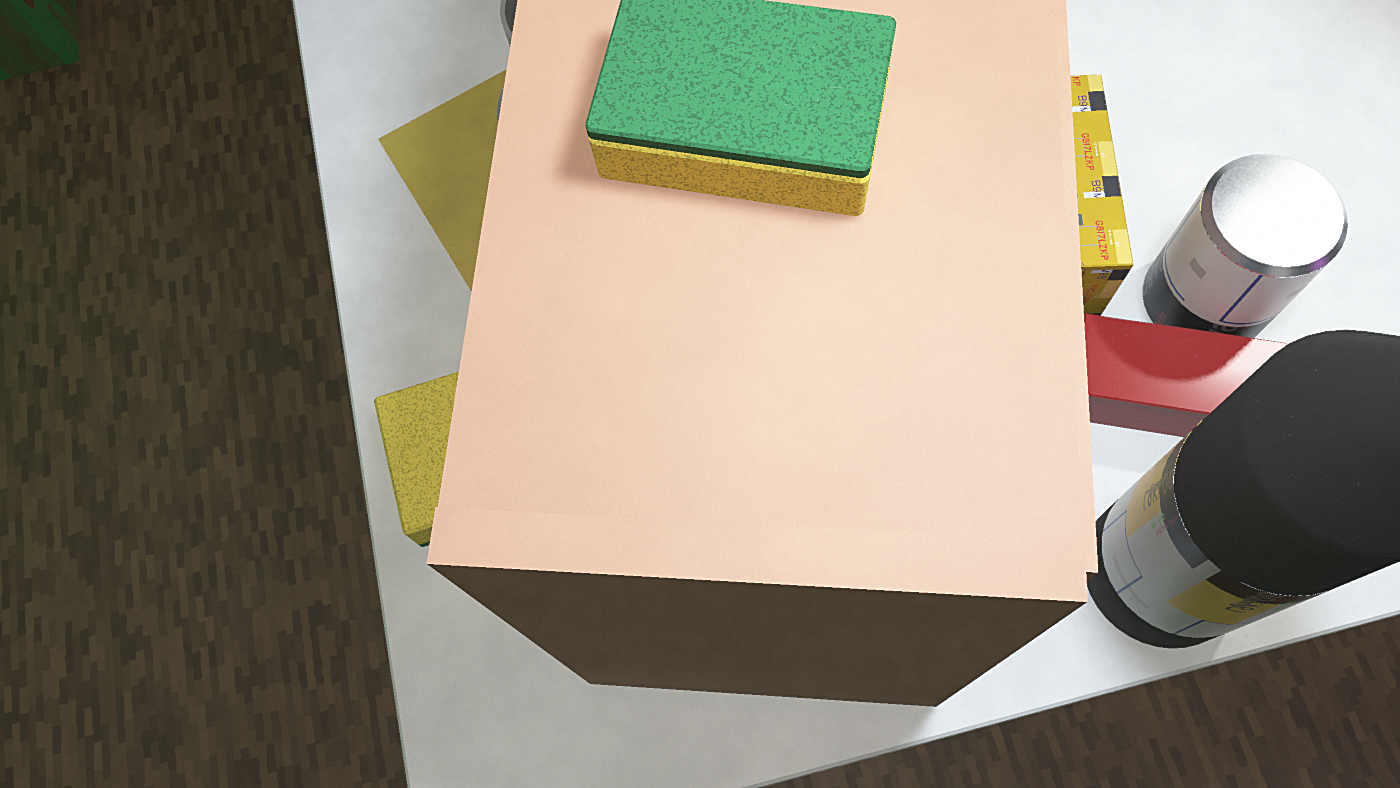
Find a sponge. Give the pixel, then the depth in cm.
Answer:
[743,100], 34.7 cm

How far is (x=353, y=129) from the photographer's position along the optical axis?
2.527ft

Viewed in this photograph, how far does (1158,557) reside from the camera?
520mm

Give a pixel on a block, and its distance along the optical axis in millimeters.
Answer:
(1163, 372), 627 millimeters

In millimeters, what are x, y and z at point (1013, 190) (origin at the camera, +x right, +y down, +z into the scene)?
(102, -66, 363)

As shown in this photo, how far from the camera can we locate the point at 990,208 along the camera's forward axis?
0.361 metres

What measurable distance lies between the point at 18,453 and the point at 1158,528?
1.597 m

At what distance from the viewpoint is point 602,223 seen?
0.368 m

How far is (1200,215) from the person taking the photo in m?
0.591

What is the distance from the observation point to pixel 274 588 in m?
1.492

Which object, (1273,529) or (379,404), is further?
(379,404)

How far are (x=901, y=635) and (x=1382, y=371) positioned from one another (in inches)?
7.19

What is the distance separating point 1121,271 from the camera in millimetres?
612

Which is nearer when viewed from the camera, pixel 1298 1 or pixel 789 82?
pixel 789 82

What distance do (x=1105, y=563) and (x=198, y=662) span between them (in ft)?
4.140

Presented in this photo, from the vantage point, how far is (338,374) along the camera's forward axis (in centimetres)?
159.9

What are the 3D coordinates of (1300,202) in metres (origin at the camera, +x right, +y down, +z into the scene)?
(0.315, -0.100, 0.584)

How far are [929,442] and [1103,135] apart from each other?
0.377 m

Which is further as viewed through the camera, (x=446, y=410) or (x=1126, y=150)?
(x=1126, y=150)
